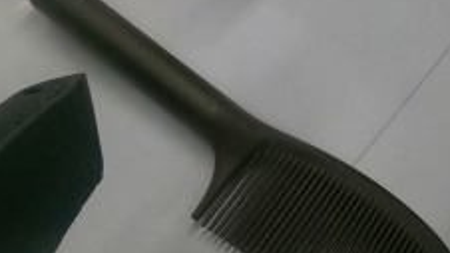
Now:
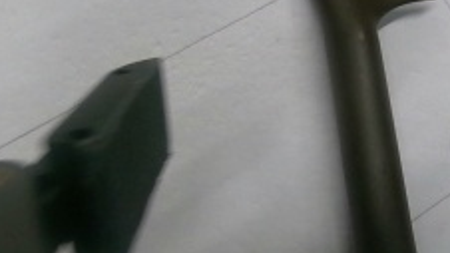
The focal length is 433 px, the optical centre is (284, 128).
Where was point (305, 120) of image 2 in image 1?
out of view
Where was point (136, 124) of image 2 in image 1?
on the gripper
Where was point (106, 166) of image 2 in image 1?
on the gripper
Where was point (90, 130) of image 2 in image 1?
on the gripper
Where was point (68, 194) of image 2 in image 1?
on the gripper
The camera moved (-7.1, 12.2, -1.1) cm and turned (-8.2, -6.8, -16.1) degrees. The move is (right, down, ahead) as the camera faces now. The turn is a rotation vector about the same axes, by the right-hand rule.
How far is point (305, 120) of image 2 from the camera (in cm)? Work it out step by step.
Match in image 1: out of view, so can't triangulate
Estimated depth ≈ 15.1 cm
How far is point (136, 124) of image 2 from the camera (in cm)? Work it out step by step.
Match in image 1: it moves with the camera, so can't triangulate
Estimated depth ≈ 8.8 cm
